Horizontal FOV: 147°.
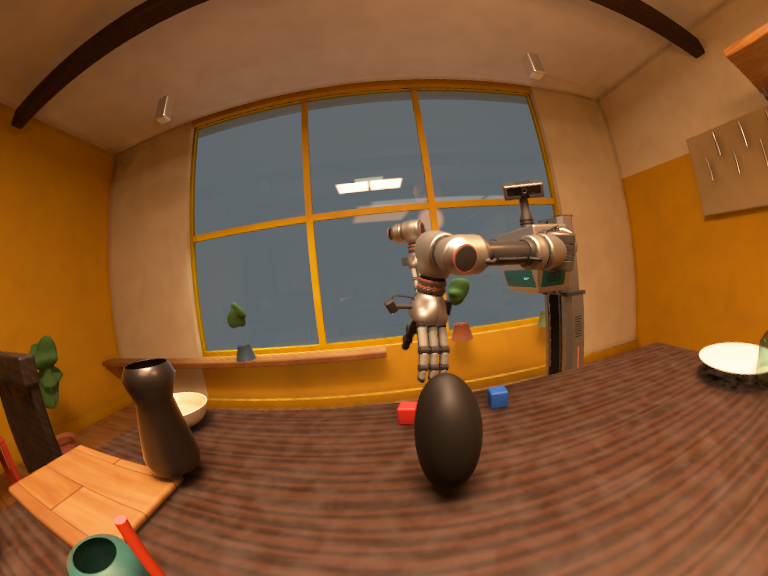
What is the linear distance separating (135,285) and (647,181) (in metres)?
5.58

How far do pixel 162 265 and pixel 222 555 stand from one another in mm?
3100

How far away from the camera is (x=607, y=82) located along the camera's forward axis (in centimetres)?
209.5

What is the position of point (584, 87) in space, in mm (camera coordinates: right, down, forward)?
(2274, -2274, 2304)

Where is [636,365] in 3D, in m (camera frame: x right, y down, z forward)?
(0.683, 0.210, 0.586)

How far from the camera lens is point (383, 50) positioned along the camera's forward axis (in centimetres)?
198.0

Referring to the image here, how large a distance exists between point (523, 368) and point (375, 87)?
3.07m

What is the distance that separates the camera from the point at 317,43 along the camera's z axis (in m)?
1.79

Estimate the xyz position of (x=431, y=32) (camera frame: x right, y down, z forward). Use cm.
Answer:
(38.2, -205.2, 176.1)

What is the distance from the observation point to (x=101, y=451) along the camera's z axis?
369mm

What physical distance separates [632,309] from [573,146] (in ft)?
6.36

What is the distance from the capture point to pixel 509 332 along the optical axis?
254.7cm

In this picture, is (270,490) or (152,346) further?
(152,346)

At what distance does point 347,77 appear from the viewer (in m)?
2.33

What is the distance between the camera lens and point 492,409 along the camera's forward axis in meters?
0.57

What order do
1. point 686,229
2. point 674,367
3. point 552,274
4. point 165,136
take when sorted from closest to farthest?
point 674,367 → point 552,274 → point 686,229 → point 165,136

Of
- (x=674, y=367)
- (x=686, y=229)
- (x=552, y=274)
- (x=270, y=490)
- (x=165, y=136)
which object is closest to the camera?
(x=270, y=490)

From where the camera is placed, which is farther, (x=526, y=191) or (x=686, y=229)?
(x=686, y=229)

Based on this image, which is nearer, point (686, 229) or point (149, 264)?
point (686, 229)

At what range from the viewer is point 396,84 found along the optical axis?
2.45 metres

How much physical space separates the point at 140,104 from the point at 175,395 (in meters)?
2.95

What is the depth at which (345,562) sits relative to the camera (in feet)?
0.74

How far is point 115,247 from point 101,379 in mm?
1500
